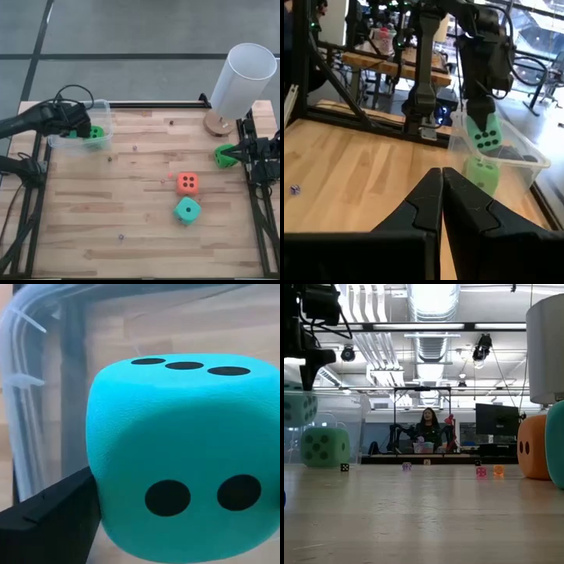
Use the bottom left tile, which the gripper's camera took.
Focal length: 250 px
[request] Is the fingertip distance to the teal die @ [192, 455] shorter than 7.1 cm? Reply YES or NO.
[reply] YES
